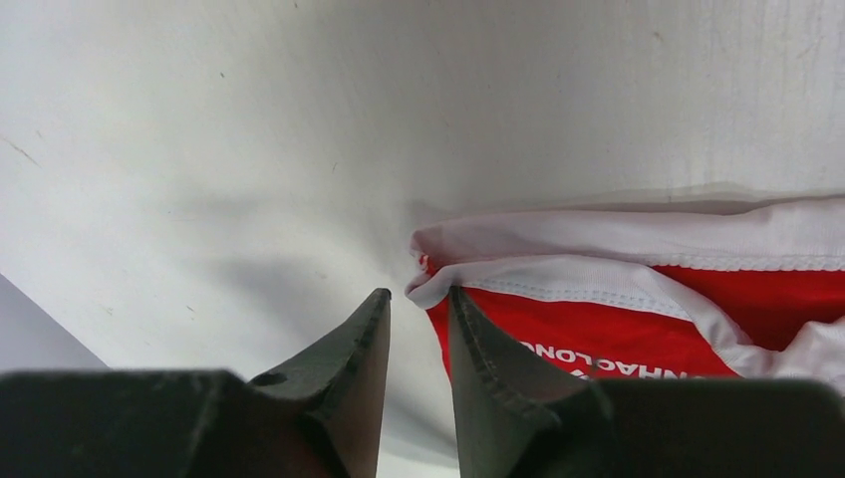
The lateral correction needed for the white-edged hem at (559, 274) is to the right.
